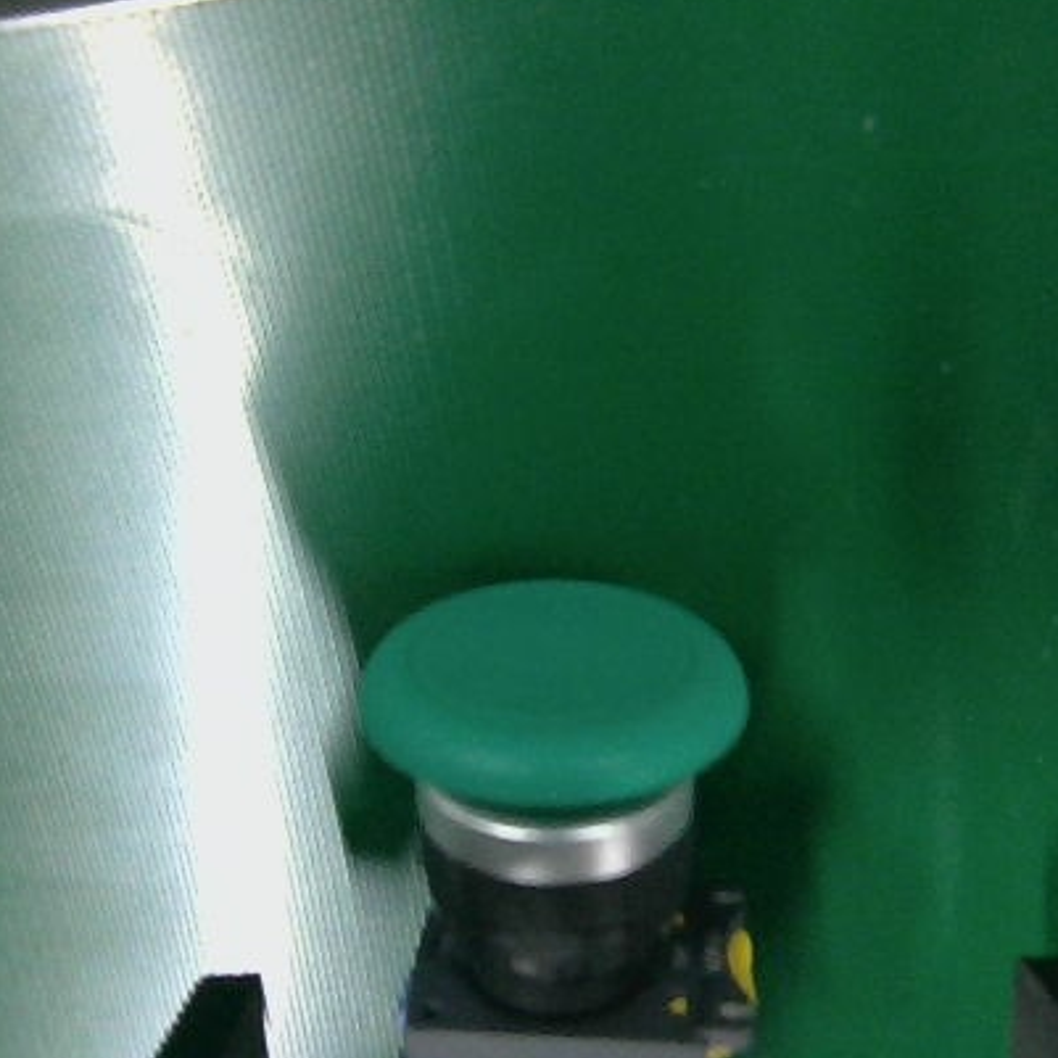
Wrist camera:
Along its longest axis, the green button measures 3.9cm.
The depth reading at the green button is 12.1cm.
